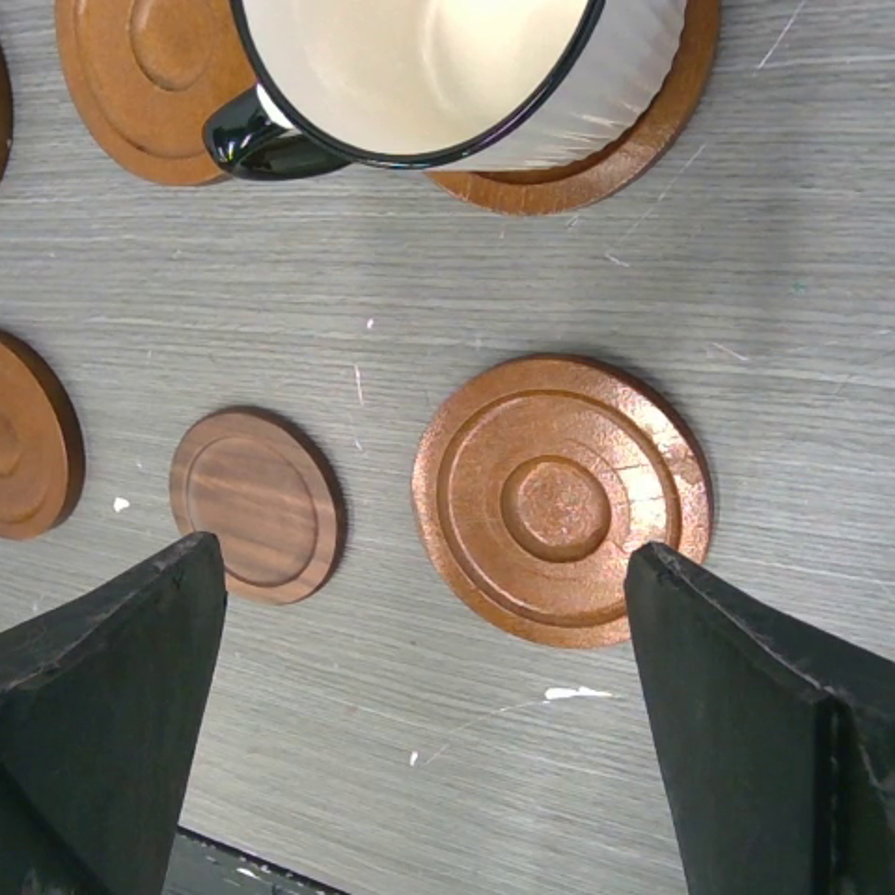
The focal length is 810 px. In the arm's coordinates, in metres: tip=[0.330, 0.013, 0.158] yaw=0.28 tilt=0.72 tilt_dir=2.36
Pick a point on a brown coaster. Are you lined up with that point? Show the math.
Brown coaster: at (562, 474)
Where the gripper would land if lowered vertically: (592, 412)
Offset right in the image ≈ -0.010 m
Offset up in the image ≈ -0.024 m
Image right, in the arm's axes = (cos(yaw), sin(yaw)) = (cos(0.28), sin(0.28)) = (0.961, 0.276)
Image up, in the arm's axes = (-sin(yaw), cos(yaw)) = (-0.276, 0.961)
Move = offset right × image right + offset up × image up = -0.010 × (0.961, 0.276) + (-0.024) × (-0.276, 0.961) = (-0.003, -0.026) m
Target = tip + move = (0.330, 0.013) + (-0.003, -0.026) = (0.327, -0.013) m
Length of the move = √((-0.003)² + (-0.026)²) = 0.026 m
Lined up (within 0.02 m)? 0.026 ≥ 0.02, so no
